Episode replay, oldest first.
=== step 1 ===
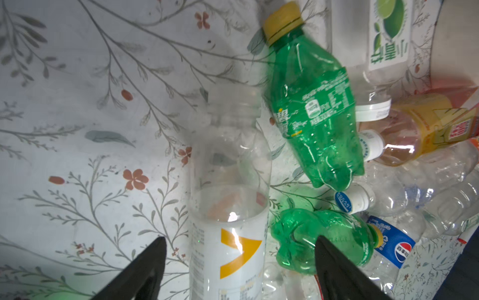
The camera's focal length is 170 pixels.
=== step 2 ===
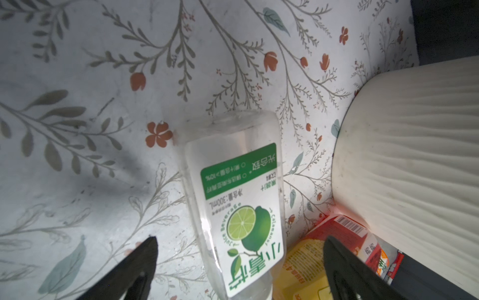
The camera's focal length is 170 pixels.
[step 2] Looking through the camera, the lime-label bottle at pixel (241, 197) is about 104 millimetres away.
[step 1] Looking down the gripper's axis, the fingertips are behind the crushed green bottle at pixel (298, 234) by 53 millimetres.
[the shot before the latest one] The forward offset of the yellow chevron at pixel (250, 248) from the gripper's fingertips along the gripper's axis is 18 millimetres.
